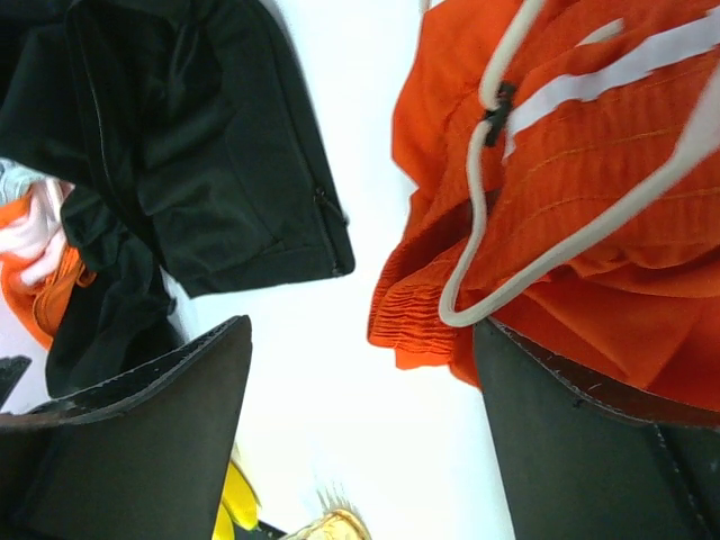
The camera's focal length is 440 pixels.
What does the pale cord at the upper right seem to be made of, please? It seems to be made of soft woven or braided fabric.
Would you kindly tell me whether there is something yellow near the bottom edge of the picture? Yes, there is.
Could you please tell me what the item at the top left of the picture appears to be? It appears to be a black garment with a zipper.
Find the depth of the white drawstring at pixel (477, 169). 6.7 inches
